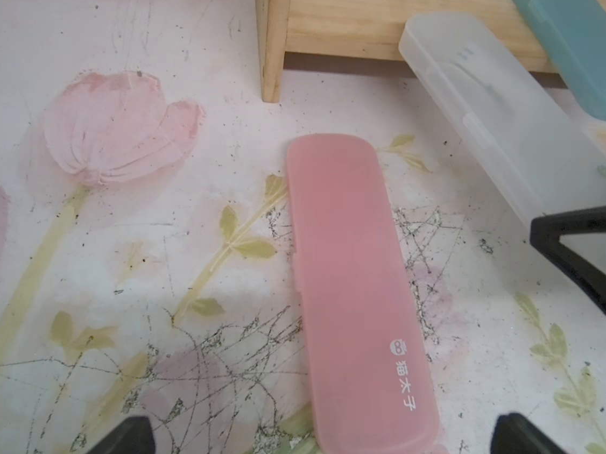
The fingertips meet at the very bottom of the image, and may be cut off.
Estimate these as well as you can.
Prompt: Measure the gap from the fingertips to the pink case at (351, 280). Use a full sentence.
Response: The distance from the fingertips to the pink case at (351, 280) is 15.0 cm.

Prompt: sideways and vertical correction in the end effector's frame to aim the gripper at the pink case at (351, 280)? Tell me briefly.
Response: You'd move 1.9 cm to the right and 5.0 cm down.

